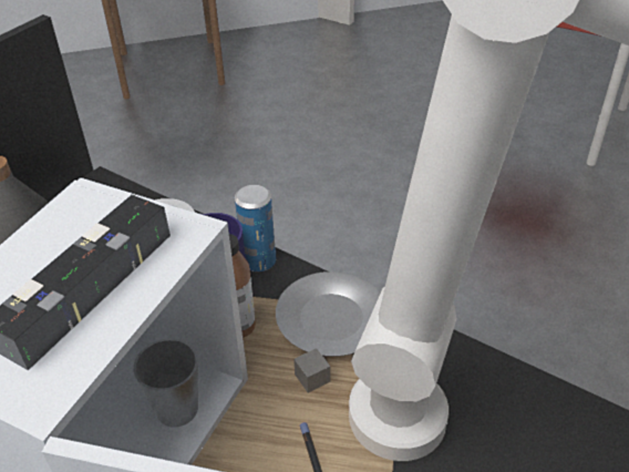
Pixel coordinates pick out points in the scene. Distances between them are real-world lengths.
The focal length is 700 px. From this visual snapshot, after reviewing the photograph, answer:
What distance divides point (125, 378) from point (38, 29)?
0.600 meters

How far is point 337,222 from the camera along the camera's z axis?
212.4 centimetres

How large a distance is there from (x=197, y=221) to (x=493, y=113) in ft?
1.125

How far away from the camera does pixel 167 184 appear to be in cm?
228.3

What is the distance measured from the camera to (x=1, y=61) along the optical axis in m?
1.078

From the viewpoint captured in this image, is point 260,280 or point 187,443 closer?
point 187,443

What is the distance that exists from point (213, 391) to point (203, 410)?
0.030 m

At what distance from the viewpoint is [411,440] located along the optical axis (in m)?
0.809

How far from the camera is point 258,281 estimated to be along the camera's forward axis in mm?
1052

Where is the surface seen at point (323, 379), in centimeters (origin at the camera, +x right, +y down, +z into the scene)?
(1.2, 18.5, 90.1)

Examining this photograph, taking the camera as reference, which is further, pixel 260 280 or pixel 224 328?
pixel 260 280

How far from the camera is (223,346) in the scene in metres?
0.871

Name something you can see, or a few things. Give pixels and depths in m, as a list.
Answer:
- can (256,226): 1.002 m
- box (75,281): 0.616 m
- plate (327,311): 0.999 m

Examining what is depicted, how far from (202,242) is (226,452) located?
0.283 metres

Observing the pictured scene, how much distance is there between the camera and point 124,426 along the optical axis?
852mm

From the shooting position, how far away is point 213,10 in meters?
2.555

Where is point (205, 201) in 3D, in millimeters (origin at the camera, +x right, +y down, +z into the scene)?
(-350, -111, 2213)
